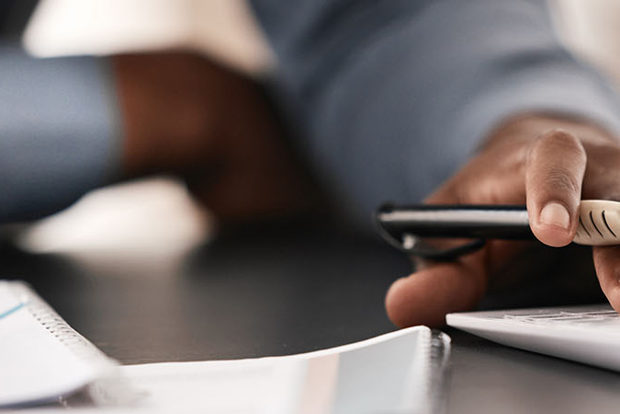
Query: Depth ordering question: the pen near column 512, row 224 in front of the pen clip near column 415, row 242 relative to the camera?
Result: yes
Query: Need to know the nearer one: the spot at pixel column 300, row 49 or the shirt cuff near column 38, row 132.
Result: the shirt cuff near column 38, row 132
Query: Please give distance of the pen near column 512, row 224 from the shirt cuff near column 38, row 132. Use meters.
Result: 0.541m
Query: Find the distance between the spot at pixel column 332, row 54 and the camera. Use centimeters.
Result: 111.1cm
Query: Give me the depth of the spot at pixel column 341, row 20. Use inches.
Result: 43.7in
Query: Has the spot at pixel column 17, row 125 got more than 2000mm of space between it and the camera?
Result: no
